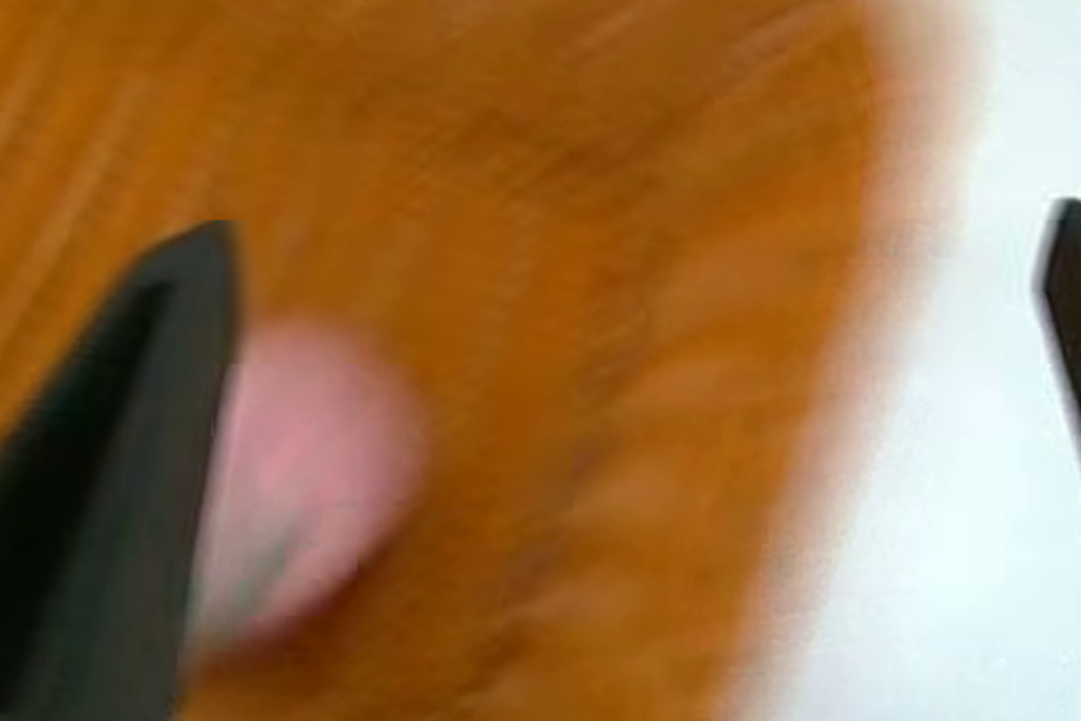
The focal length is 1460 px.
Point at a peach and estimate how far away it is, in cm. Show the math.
Position in the image: (302, 470)
Endpoints: (287, 629), (342, 338)
Size in pixels = √((342 − 287)² + (629 − 338)²) = 296 px
Physical size ≈ 6.8 cm
Distance from the camera = focal length × physical size / size in pixels = 1460 × 6.8 / 296 = 33.5 cm
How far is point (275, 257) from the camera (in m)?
0.35
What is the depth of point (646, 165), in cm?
34.0
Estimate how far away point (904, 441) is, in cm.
34.1
